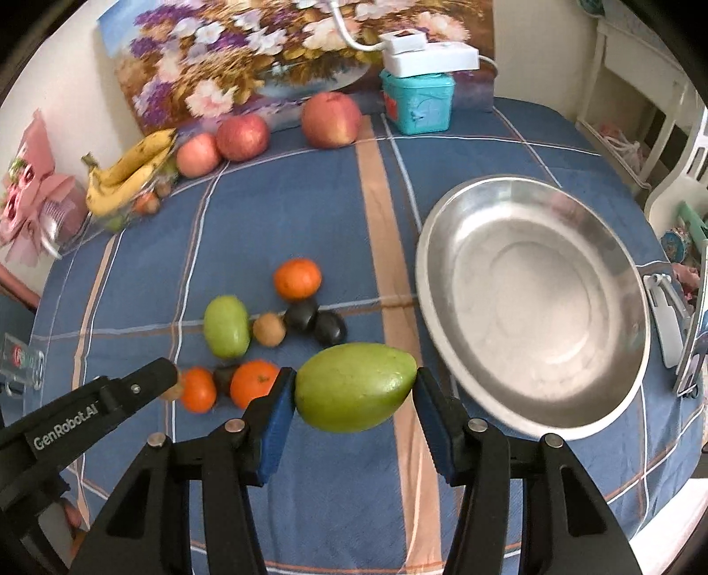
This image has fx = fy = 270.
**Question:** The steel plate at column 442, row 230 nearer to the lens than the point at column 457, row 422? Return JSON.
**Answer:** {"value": false}

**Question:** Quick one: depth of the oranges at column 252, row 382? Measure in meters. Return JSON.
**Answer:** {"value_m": 0.165}

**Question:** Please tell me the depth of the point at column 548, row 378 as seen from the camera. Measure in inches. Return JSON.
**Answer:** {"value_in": 6.4}

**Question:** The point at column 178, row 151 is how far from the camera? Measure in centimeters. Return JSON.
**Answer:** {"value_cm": 29.2}

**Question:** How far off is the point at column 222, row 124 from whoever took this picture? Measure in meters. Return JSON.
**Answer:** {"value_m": 0.291}

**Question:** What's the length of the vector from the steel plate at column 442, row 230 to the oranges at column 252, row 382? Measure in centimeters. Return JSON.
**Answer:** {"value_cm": 18.2}

